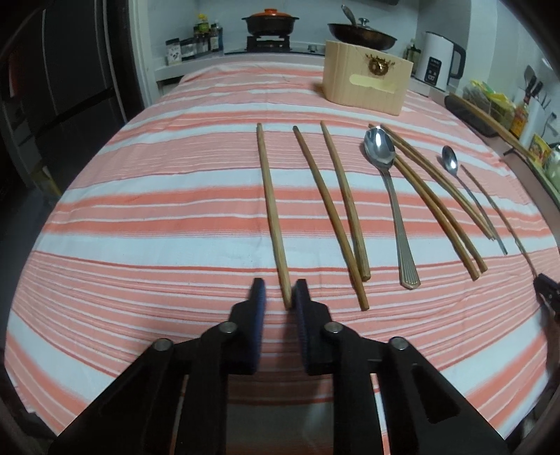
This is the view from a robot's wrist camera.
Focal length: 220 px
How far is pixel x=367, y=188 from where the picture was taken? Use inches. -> 7.4 inches.
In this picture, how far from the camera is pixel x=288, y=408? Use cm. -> 8.3 centimetres.
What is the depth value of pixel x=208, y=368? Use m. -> 0.057 metres.
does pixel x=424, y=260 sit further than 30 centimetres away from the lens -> No.
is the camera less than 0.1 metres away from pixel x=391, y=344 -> Yes.
